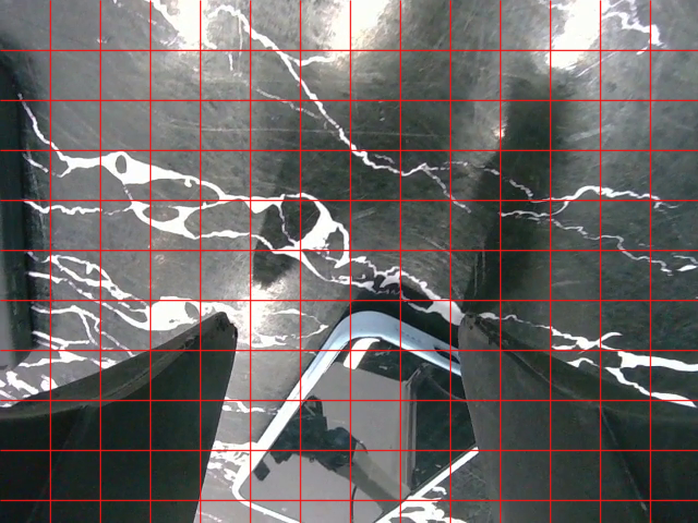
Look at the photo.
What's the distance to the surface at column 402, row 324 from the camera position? 14.8 centimetres
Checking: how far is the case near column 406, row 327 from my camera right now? 14.8 centimetres
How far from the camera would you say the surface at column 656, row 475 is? 5.6 centimetres
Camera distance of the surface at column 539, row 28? 10.1 centimetres
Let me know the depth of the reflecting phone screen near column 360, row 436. 18.0 centimetres
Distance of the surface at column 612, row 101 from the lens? 10.6 centimetres
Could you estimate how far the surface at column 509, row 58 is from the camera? 10.5 centimetres
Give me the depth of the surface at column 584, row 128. 11.1 centimetres
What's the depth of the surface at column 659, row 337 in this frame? 14.1 centimetres
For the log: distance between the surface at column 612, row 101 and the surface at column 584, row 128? 0.8 centimetres
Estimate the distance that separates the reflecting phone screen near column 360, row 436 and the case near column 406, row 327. 6.2 centimetres
